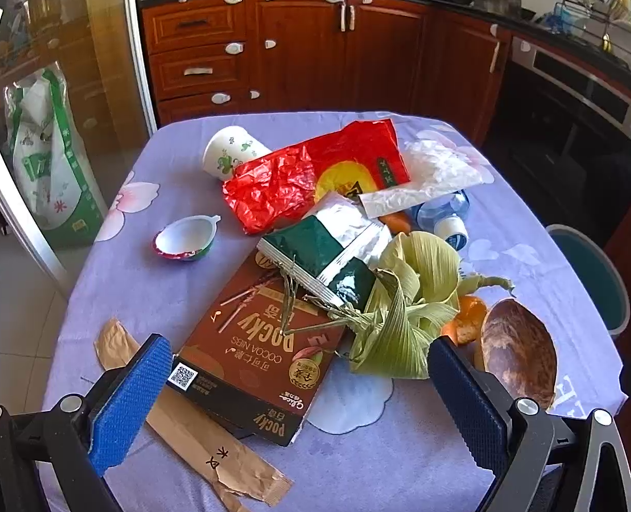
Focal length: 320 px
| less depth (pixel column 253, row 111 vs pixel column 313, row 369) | Pixel column 313, row 369 |
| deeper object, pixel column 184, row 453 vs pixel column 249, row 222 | Pixel column 249, row 222 |
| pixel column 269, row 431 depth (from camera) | 17.2 cm |
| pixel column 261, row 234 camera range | 32.4 cm |
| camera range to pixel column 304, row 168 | 33.2 cm |
